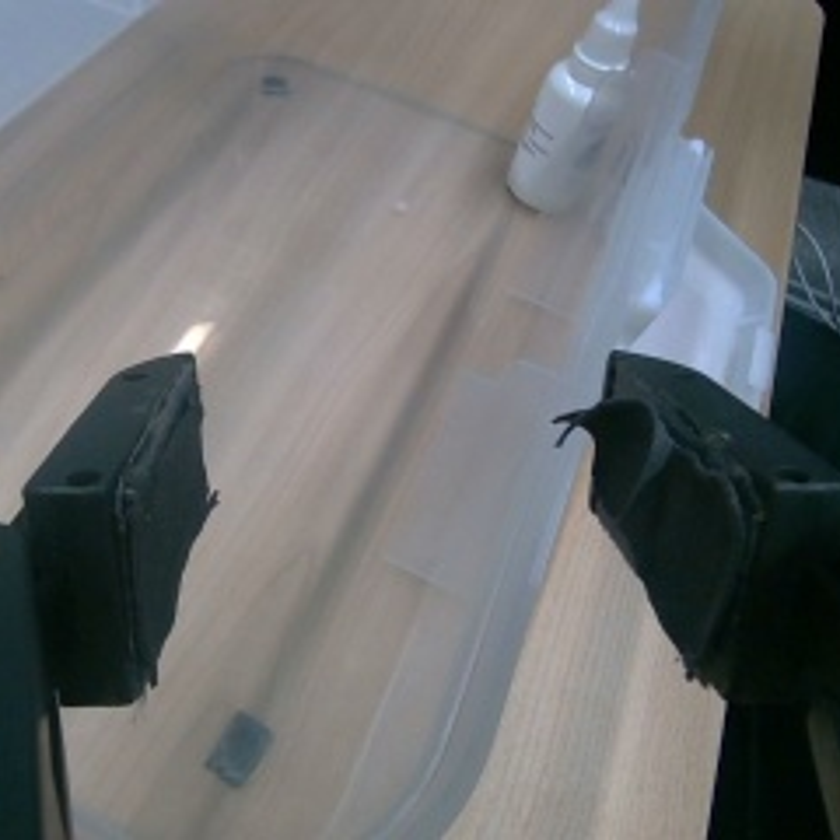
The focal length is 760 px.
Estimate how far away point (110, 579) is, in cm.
7.5
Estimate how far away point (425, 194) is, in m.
0.32
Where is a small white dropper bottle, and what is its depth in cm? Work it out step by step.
Position in the image: (575, 110)
Edges: (543, 84), (615, 119)
Apparent size = √((615 - 543)² + (119 - 84)²) = 80 px
True size ≈ 3.0 cm
Distance = focal length · true size / apparent size = 760 · 3.0 / 80 = 28.5 cm
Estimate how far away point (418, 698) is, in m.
0.20
